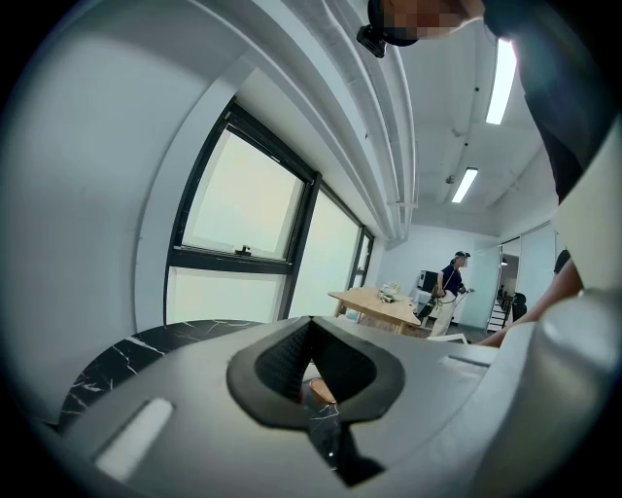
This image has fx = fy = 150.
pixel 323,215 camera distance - 1.60 metres
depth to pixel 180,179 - 0.33 metres
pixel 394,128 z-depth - 0.85 metres
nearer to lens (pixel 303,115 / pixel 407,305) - Pixel 303,115
